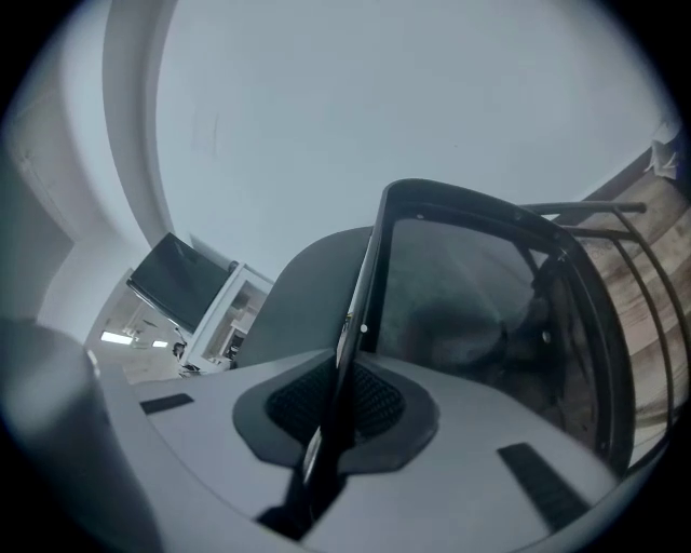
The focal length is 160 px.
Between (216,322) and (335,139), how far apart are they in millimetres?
869

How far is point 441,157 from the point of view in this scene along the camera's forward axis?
0.284 meters

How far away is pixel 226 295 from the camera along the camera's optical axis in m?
0.729

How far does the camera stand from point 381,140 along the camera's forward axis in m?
0.296

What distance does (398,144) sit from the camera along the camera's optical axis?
29.1 cm

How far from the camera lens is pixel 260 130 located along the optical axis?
0.316 meters

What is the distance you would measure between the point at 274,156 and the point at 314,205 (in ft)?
0.598

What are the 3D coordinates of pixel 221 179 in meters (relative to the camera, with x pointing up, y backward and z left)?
(0.331, -0.454, 0.429)

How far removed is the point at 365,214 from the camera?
45.4 cm

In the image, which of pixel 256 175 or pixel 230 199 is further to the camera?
pixel 230 199

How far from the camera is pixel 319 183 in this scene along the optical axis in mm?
411

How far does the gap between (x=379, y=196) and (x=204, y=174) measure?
2.085ft

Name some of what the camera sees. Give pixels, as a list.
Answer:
- rim tube [367,280]

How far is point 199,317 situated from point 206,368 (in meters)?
0.255

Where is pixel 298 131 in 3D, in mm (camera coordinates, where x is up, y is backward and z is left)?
(339, -311, 106)

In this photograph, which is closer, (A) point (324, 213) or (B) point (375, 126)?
(B) point (375, 126)

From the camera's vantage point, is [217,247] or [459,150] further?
[217,247]

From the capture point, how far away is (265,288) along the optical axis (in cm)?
88.8
